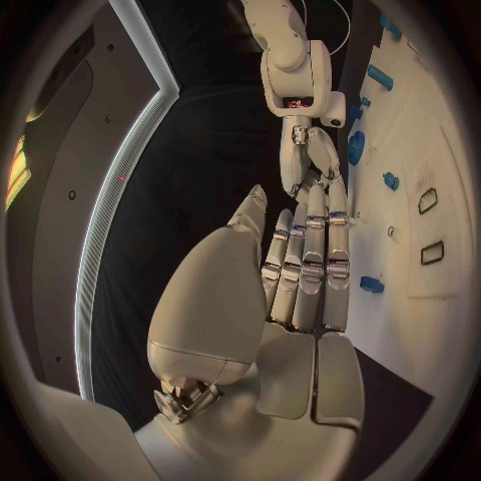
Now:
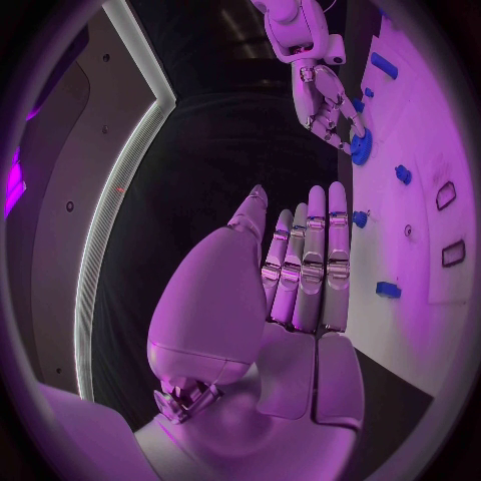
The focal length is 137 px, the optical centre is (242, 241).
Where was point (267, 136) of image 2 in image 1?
[268, 132]
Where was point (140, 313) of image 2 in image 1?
[140, 300]
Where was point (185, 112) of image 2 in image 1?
[188, 103]
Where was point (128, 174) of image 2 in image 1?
[130, 163]
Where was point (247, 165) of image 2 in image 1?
[248, 159]
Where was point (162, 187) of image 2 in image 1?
[164, 177]
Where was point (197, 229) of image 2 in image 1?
[198, 220]
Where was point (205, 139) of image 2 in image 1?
[208, 131]
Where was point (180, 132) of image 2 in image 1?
[183, 123]
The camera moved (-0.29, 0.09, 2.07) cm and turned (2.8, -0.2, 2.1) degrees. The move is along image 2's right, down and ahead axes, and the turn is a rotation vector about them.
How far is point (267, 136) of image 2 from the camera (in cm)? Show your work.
In image 1: (268, 132)
Lens distortion: too large to triangulate
Estimated depth ≈ 66.9 cm
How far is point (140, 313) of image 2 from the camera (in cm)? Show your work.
In image 1: (140, 300)
Lens distortion: too large to triangulate
Estimated depth ≈ 61.3 cm
